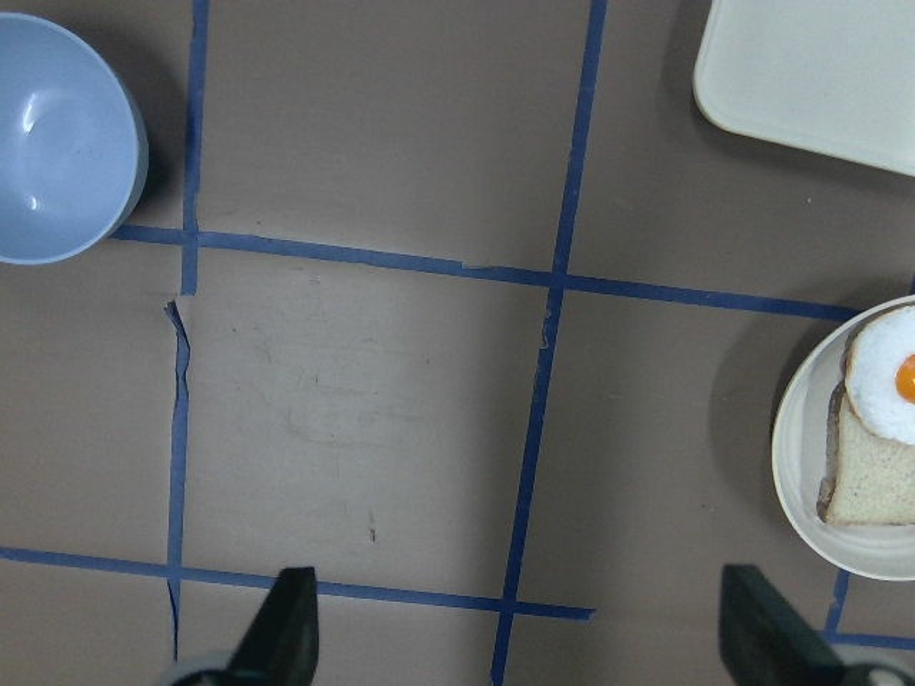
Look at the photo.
How far forward is the plate at [868, 550], measured from the fingertips along where the gripper points?
Answer:
about 29.0cm
The plate at [868, 550] right of the gripper?
Answer:
yes
